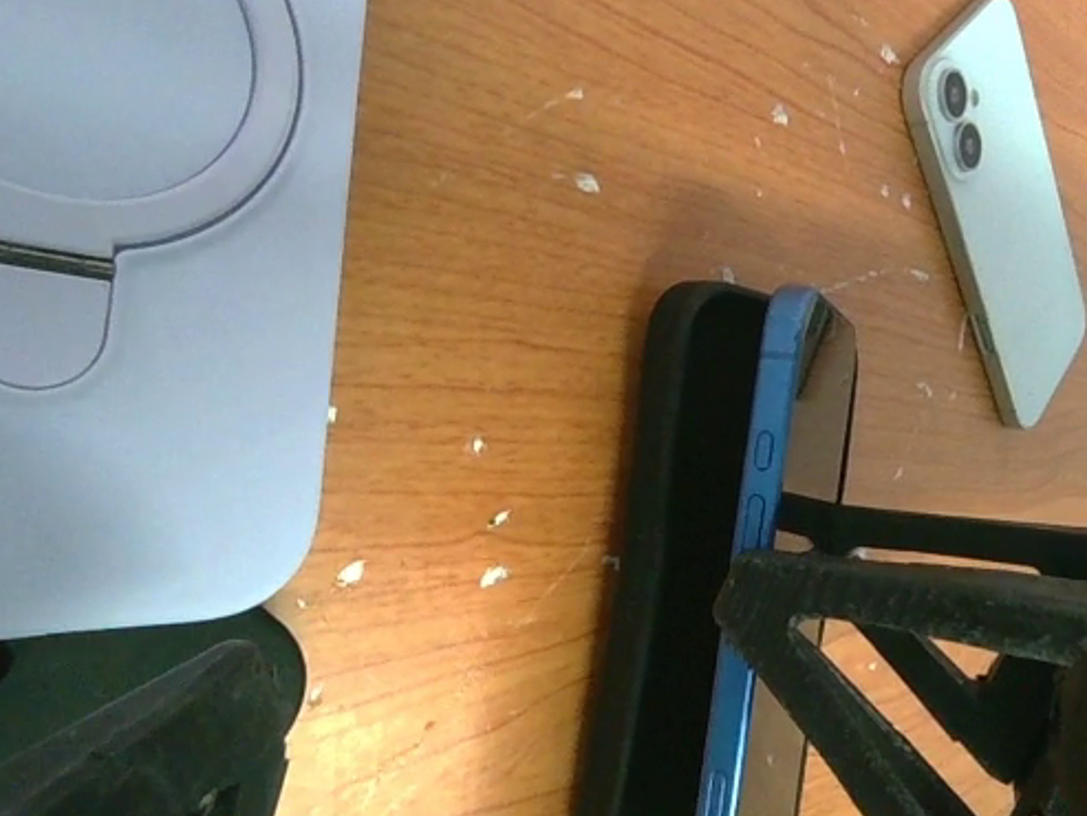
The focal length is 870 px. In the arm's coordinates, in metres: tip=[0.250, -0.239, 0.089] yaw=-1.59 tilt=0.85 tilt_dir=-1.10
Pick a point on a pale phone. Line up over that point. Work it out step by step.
Pale phone: pixel (995, 204)
Where the gripper would land: (344, 555)
Error right in the picture ≈ 0.224 m
Error up in the picture ≈ 0.079 m
Picture right, in the arm's axes = (cos(yaw), sin(yaw)) = (cos(-1.59), sin(-1.59)) = (-0.019, -1.000)
Picture up, in the arm's axes = (-sin(yaw), cos(yaw)) = (1.000, -0.019)
Move = error right × picture right + error up × picture up = 0.224 × (-0.019, -1.000) + 0.079 × (1.000, -0.019) = (0.075, -0.226) m
Target = tip + move = (0.250, -0.239) + (0.075, -0.226) = (0.325, -0.465) m
Distance to move = √(0.075² + (-0.226)²) = 0.238 m
Already lined up (within 0.02 m)? 0.238 ≥ 0.02, so no
